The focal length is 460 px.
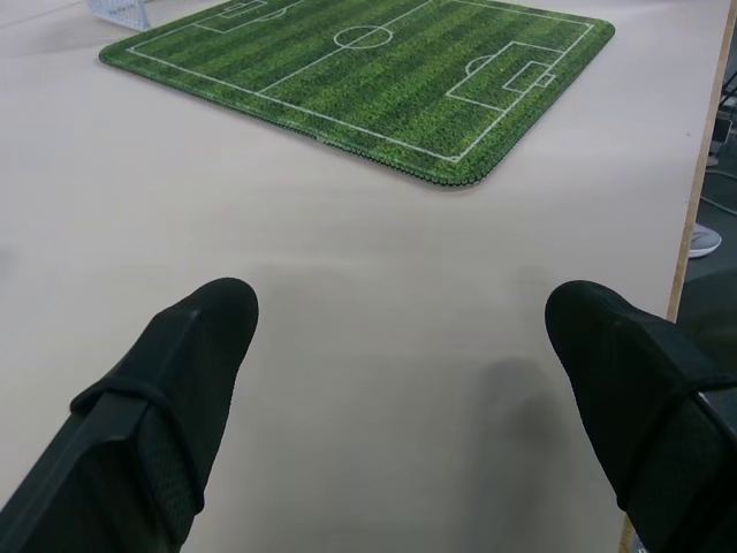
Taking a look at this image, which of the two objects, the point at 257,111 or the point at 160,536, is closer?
the point at 160,536

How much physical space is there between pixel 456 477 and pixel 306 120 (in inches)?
6.50

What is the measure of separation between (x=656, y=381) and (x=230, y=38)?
306 mm

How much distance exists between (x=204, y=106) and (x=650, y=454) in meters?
0.231

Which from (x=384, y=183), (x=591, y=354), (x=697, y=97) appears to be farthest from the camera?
(x=697, y=97)

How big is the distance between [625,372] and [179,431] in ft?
0.227

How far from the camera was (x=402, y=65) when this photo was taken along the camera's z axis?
24.2 centimetres

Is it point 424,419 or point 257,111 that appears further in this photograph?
point 257,111

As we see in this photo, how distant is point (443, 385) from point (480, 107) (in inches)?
5.55

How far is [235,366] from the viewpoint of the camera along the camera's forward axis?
0.093 meters

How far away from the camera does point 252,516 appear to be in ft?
0.296

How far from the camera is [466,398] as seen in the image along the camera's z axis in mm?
110

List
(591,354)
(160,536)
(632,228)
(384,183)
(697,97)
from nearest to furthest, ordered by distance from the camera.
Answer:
(160,536)
(591,354)
(632,228)
(384,183)
(697,97)

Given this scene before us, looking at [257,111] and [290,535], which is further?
[257,111]

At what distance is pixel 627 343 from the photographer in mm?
73

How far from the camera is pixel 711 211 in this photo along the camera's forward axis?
0.155 metres

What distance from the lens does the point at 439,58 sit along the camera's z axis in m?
0.245

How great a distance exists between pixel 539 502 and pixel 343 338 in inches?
2.36

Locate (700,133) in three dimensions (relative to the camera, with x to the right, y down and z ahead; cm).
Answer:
(13.7, -6.0, 18.4)

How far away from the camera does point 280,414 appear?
0.107m

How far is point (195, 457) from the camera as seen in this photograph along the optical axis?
0.221 feet

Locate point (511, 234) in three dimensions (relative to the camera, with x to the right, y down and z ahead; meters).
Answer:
(0.047, -0.014, 0.147)

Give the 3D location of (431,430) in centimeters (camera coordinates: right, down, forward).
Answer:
(1.4, 3.5, 10.5)
